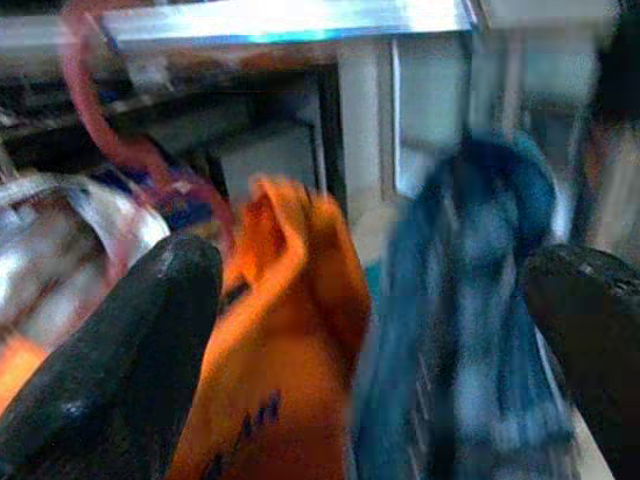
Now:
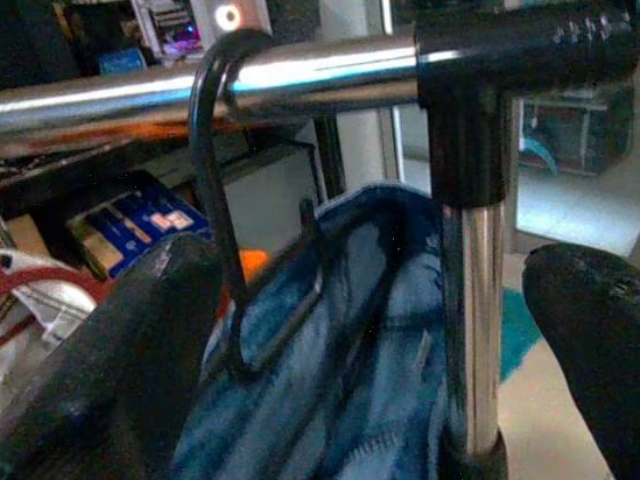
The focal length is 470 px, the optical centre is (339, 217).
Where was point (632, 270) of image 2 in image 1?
on the gripper
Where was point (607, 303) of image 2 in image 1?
on the gripper
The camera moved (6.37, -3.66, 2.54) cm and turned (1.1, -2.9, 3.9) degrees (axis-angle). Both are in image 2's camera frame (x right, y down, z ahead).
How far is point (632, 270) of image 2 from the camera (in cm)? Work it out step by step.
In image 1: it moves with the camera, so can't triangulate
Depth by eye ≈ 8.1 cm
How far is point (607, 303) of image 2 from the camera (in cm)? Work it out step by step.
In image 1: it moves with the camera, so can't triangulate
Depth by eye ≈ 7.6 cm
